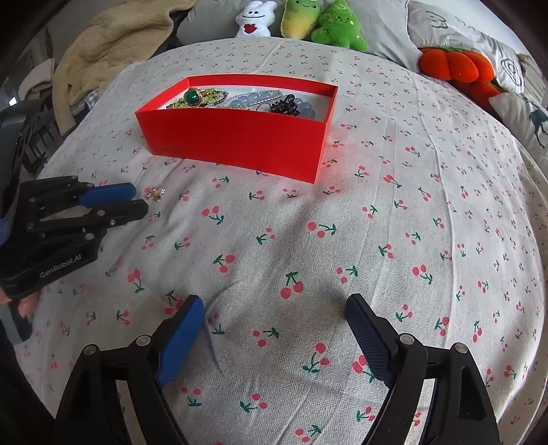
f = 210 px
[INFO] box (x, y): 239,136
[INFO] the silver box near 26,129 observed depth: Not in the image.
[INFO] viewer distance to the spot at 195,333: 9.3 cm.
